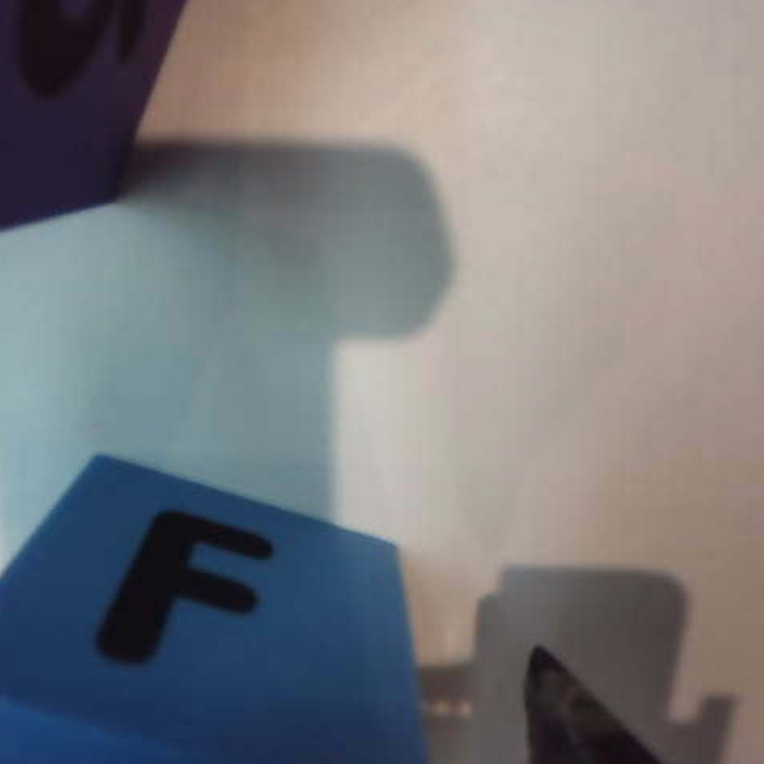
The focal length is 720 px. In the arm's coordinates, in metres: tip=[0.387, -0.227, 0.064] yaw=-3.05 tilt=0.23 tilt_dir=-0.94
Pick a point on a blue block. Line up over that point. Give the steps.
Blue block: at (182, 637)
Spot straight below the gripper: (273, 561)
Gap right in the image ≈ -0.004 m
Gap up in the image ≈ 0.012 m (as if seen from straight overhead; perspective puts the point's pixel below the landing spot)
Image right, in the arm's axes = (cos(yaw), sin(yaw)) = (cos(-3.05), sin(-3.05)) = (-0.996, -0.091)
Image up, in the arm's axes = (-sin(yaw), cos(yaw)) = (0.091, -0.996)
Move = gap right × image right + gap up × image up = -0.004 × (-0.996, -0.091) + 0.012 × (0.091, -0.996) = (0.005, -0.012) m
New position = tip + move = (0.387, -0.227) + (0.005, -0.012) = (0.392, -0.239) m
Distance to move = √(0.005² + (-0.012)²) = 0.013 m
Lined up before the move (within 0.02 m)? 0.013 < 0.02, so yes
